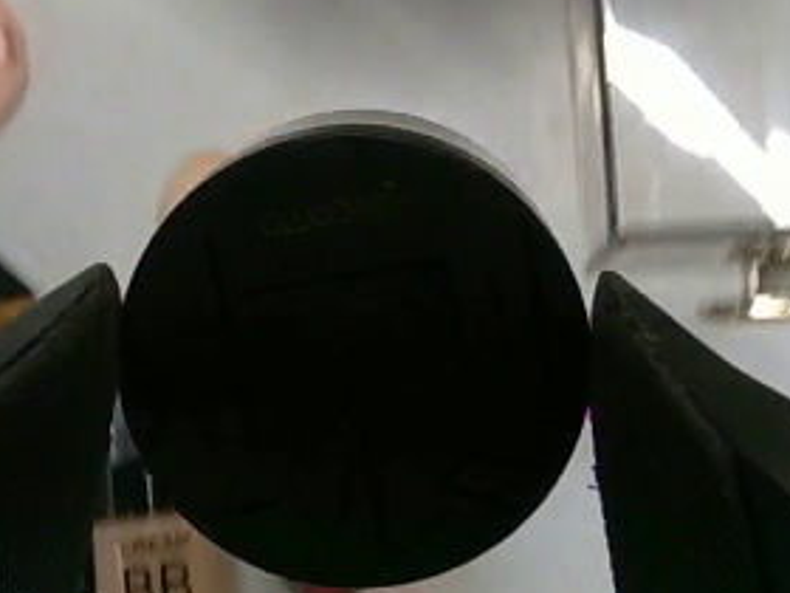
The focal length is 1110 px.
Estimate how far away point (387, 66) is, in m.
0.361
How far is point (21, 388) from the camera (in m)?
0.107
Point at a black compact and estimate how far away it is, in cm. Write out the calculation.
Position in the image: (354, 385)
Endpoints: (148, 459), (560, 253)
Apparent size = sqrt((560 - 148)^2 + (459 - 253)^2) = 461 px
Physical size: about 6.0 cm
Depth = focal length * physical size / apparent size = 1110 * 6.0 / 461 = 14.4 cm
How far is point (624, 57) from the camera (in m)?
0.356
